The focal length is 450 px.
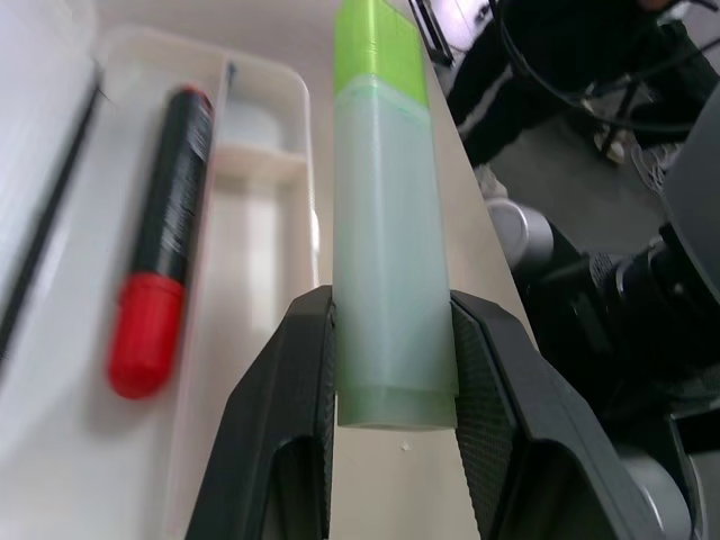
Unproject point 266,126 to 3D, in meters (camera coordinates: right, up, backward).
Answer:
(-0.043, 0.068, -0.202)

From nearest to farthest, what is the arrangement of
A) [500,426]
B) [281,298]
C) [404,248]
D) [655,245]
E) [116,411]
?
[500,426] < [404,248] < [116,411] < [281,298] < [655,245]

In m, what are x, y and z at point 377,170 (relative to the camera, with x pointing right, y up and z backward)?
(0.004, 0.023, -0.098)

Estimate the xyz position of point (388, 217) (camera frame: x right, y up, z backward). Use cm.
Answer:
(0.6, 1.2, -9.3)

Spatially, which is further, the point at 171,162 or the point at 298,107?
the point at 298,107

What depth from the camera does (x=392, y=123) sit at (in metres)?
0.104

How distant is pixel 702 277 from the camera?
0.831 feet

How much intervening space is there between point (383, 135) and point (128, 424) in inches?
4.01

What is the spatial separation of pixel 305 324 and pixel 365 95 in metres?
0.060

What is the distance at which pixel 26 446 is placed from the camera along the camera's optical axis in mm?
108

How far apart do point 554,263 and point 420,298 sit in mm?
353

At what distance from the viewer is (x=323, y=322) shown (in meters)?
0.077

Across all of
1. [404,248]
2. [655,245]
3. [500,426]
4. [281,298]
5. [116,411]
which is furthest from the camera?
[655,245]

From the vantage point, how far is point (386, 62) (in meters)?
0.110

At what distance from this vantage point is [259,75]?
207 millimetres

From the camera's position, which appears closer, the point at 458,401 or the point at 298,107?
the point at 458,401

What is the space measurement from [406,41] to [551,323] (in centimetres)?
29.5

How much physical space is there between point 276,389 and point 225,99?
0.173 m

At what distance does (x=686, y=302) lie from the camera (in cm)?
27.0

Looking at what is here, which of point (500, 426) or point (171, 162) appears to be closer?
point (500, 426)

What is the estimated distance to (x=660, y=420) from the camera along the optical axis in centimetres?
29.8

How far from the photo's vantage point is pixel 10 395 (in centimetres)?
11.2

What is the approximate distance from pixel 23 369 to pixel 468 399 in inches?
4.53
